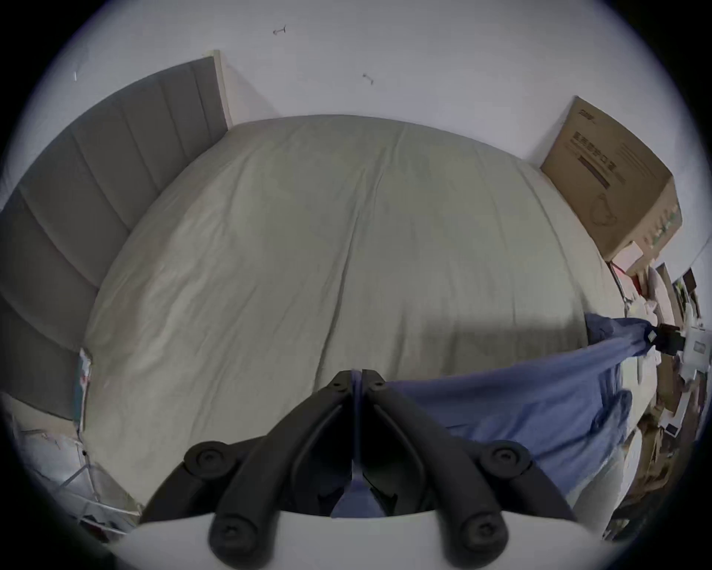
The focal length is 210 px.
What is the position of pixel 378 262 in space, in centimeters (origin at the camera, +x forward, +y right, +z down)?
(29.0, 3.1, -3.2)

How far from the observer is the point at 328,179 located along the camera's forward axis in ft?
1.279

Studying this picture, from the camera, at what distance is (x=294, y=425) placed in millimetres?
62

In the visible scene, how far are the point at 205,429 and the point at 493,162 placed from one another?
0.964 metres

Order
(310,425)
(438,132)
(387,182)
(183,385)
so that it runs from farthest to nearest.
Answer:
(438,132) > (387,182) > (183,385) > (310,425)

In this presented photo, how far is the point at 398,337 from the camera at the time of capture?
0.239m

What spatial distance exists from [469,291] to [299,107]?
90.0 cm

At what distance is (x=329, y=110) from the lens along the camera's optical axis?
2.124 feet

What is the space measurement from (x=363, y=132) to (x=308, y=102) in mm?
331

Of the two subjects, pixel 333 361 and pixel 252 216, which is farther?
pixel 252 216

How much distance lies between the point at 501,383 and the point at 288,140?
2.310ft

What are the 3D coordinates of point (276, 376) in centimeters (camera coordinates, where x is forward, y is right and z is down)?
(20.7, -8.8, 10.0)

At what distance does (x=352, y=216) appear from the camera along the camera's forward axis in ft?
1.094

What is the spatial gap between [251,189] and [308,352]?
348 mm

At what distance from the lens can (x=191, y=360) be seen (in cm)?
20.2

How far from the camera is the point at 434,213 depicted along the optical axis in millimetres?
355

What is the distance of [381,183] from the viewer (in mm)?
390

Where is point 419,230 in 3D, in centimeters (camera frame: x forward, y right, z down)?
(32.8, 10.4, -9.1)

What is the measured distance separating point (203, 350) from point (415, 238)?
34.2 centimetres

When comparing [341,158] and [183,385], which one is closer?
[183,385]

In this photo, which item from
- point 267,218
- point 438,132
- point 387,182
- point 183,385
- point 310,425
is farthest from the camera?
point 438,132

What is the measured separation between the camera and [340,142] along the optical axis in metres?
0.494
